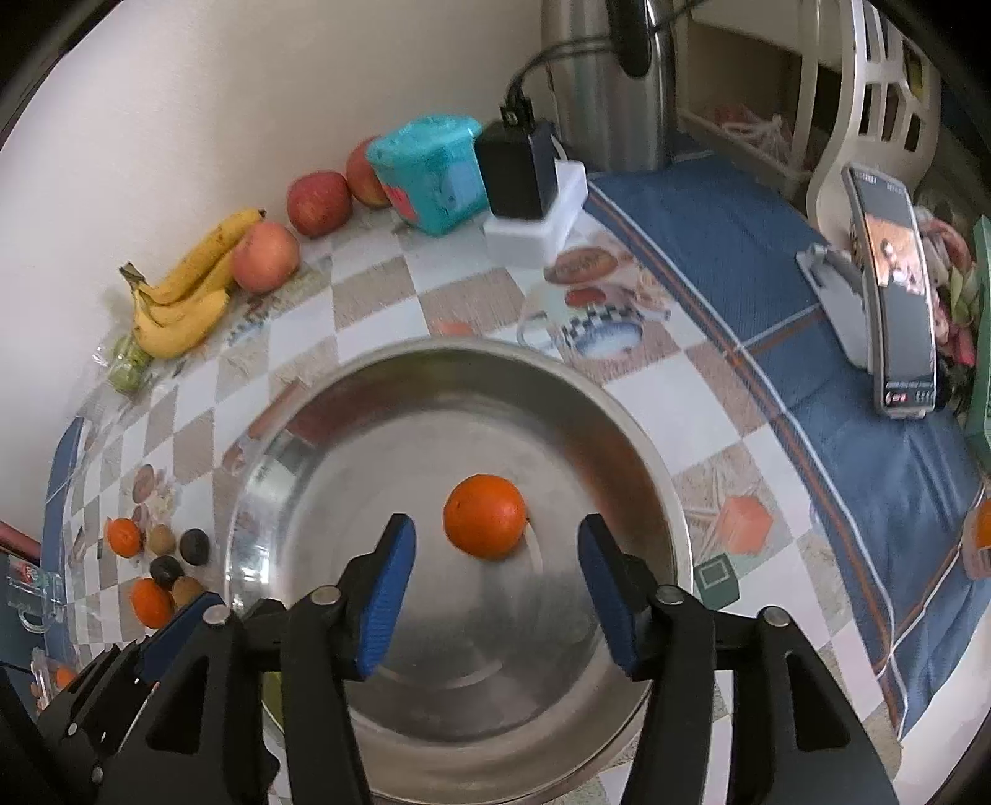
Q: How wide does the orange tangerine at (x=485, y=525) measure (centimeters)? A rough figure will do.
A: 4cm.
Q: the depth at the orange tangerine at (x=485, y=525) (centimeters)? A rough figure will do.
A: 15cm.
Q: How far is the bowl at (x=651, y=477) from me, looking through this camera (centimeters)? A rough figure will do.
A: 14cm.
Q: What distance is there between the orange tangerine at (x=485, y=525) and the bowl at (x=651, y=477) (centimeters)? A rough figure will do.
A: 7cm.
